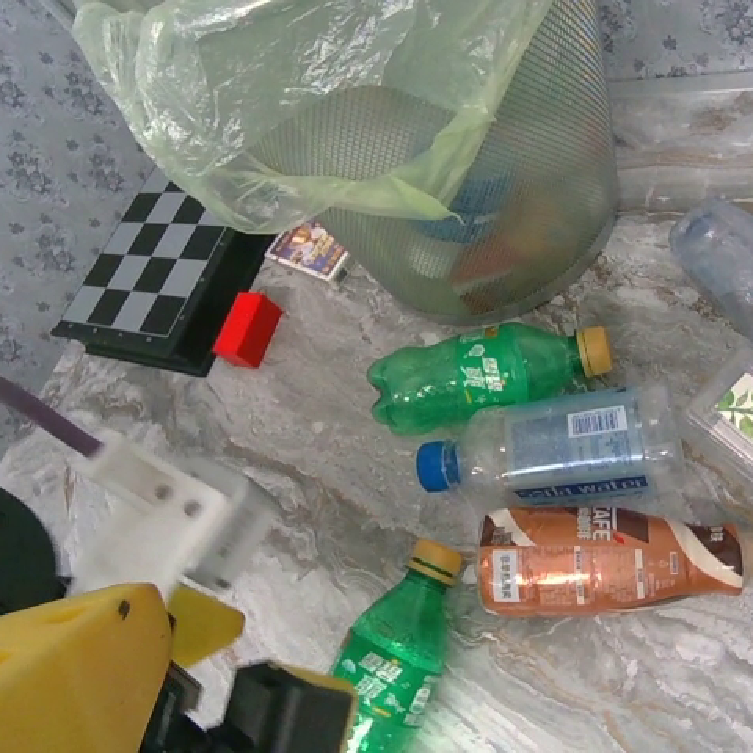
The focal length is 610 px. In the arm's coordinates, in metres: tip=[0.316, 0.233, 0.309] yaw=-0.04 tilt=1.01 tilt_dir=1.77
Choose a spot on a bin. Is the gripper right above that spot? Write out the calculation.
Bin: pixel (562, 189)
Spot straight below the gripper: (661, 692)
Error right in the picture: about -0.002 m
Error up in the picture: about 0.270 m
Picture right, in the arm's axes = (cos(yaw), sin(yaw)) = (cos(-0.04), sin(-0.04)) = (0.999, -0.040)
Picture up, in the arm's axes = (-sin(yaw), cos(yaw)) = (0.040, 0.999)
Move = error right * picture right + error up * picture up = -0.002 * (0.999, -0.040) + 0.270 * (0.040, 0.999) = (0.009, 0.270) m
Target = tip + move = (0.316, 0.233) + (0.009, 0.270) = (0.325, 0.503) m
Distance to move = sqrt(0.009^2 + 0.270^2) = 0.270 m
Lined up (within 0.02 m)? 0.270 >= 0.02, so no
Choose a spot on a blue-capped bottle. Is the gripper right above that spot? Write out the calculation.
Blue-capped bottle: pixel (562, 447)
Spot straight below the gripper: (661, 692)
Error right in the picture: about -0.028 m
Error up in the picture: about 0.123 m
Picture right, in the arm's axes = (cos(yaw), sin(yaw)) = (cos(-0.04), sin(-0.04)) = (0.999, -0.040)
Picture up, in the arm's axes = (-sin(yaw), cos(yaw)) = (0.040, 0.999)
Move = error right * picture right + error up * picture up = -0.028 * (0.999, -0.040) + 0.123 * (0.040, 0.999) = (-0.023, 0.124) m
Target = tip + move = (0.316, 0.233) + (-0.023, 0.124) = (0.293, 0.357) m
Distance to move = sqrt((-0.023)^2 + 0.124^2) = 0.126 m
Lined up (within 0.02 m)? 0.126 >= 0.02, so no
